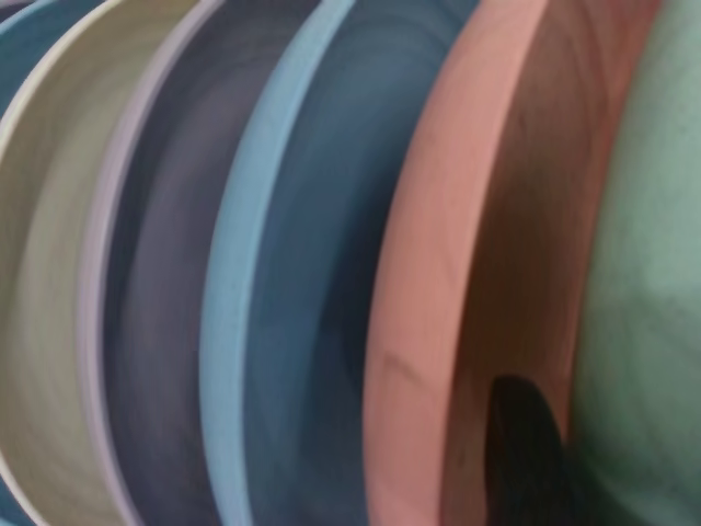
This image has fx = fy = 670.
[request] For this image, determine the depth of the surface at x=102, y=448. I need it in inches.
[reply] 5.8 inches
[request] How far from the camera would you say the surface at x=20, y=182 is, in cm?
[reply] 17.1 centimetres
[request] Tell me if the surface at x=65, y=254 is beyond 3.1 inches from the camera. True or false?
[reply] true
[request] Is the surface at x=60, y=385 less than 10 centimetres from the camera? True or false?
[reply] false
